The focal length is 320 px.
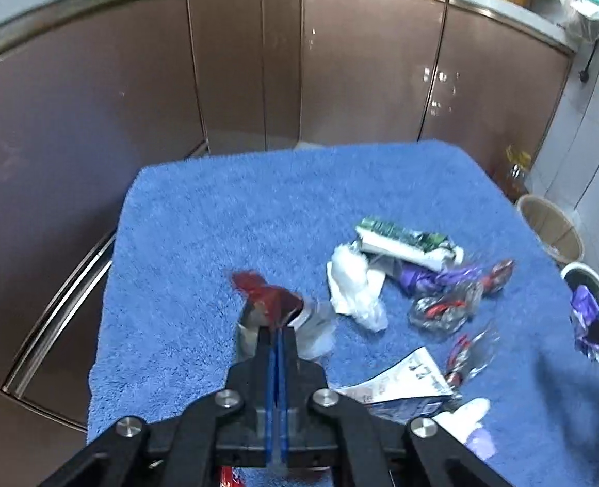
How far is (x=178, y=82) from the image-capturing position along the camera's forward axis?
1.499 feet

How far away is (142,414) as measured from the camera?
0.222 meters

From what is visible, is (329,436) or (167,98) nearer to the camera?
(329,436)

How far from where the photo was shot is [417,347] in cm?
28.3

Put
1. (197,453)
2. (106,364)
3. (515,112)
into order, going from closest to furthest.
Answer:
(197,453), (106,364), (515,112)

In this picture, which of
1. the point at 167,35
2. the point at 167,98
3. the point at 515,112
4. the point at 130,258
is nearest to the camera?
the point at 130,258

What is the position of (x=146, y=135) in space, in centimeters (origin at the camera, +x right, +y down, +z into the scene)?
(-23.6, -17.1, 43.4)

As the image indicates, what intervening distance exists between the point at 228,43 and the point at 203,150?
0.236 meters

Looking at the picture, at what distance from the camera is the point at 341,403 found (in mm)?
77

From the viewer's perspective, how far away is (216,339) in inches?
11.01

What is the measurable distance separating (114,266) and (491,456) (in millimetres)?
452

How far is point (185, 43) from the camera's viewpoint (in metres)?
0.430

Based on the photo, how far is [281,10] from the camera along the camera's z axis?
2.311ft

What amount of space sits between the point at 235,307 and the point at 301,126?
101.7 cm

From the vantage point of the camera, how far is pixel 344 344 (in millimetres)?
284

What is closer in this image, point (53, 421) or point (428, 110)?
point (53, 421)

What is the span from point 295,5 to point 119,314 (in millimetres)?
962

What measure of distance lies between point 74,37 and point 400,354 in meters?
0.492

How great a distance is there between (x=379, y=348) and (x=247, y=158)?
1.084 ft

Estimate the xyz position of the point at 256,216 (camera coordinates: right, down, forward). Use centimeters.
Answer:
(-5.3, -3.4, 38.9)

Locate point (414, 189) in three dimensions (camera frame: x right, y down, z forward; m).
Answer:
(0.169, -0.079, 0.440)

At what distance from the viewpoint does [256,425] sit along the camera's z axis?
0.071 m

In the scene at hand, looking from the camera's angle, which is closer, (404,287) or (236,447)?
(236,447)
